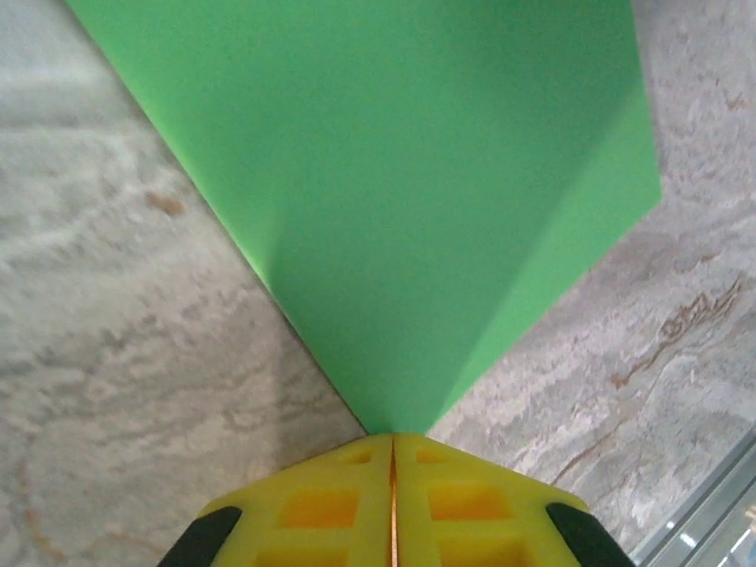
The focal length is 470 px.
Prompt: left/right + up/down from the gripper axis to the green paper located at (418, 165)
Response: Move 0.005 metres right and 0.055 metres up to align with the green paper.

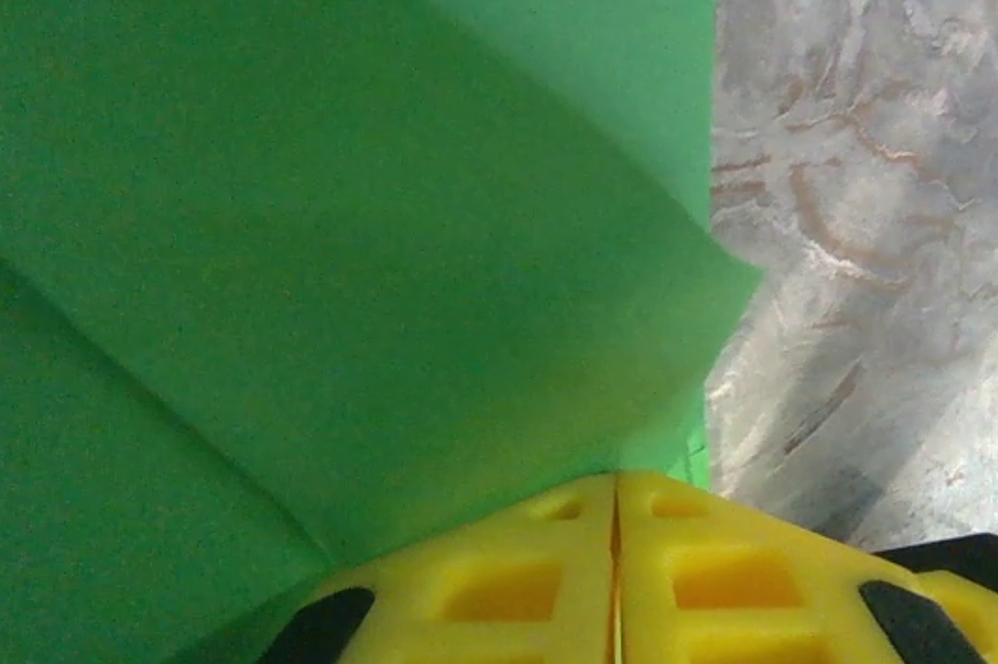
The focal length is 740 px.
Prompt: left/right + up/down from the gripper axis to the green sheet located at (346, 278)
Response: Move 0.021 metres left and 0.043 metres up to align with the green sheet located at (346, 278).

